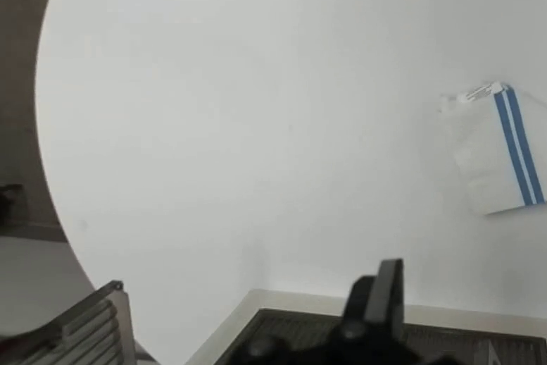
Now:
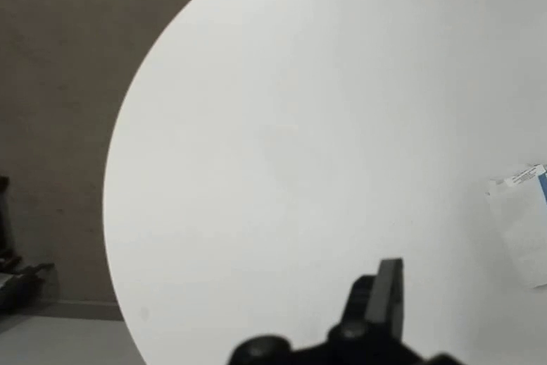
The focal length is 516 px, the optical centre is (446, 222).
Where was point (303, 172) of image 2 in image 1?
[245, 80]
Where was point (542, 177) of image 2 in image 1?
[498, 95]
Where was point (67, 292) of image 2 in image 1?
[36, 214]
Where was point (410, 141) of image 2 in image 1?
[359, 50]
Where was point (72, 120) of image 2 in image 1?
[35, 34]
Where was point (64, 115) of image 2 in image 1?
[27, 28]
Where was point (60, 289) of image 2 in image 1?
[29, 211]
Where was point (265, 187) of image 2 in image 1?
[205, 95]
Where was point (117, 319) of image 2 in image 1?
hidden
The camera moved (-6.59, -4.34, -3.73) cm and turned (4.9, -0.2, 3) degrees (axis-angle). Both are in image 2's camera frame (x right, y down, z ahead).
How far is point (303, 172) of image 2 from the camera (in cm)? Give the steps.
Match in image 1: (245, 80)
Lens distortion: small
With the camera's turn undone = (245, 80) rotated by (-4.9, 0.2, -3) degrees = (245, 137)
Shift in x = 245 − 303 = -58 px
Pixels from centre = 245 − 446 = -201 px
Depth = (focal length × move right − pixels from centre × move ahead) ÷ shift = (516 × (-6.59) − (-201) × (-3.73)) ÷ (-58) = (-3400.44 − 749.73) ÷ (-58) = -4150.17 ÷ (-58) = 71.6 cm
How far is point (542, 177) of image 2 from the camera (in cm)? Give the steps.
Match in image 1: (498, 95)
Lens distortion: small
With the camera's turn undone = (498, 95) rotated by (-4.9, 0.2, -3) degrees = (493, 138)
Shift in x = 493 − 542 = -49 px
Pixels from centre = 493 − 446 = 47 px
Depth = (focal length × move right − pixels from centre × move ahead) ÷ shift = (516 × (-6.59) − 47 × (-3.73)) ÷ (-49) = (-3400.44 − (-175.31)) ÷ (-49) = -3225.13 ÷ (-49) = 65.8 cm
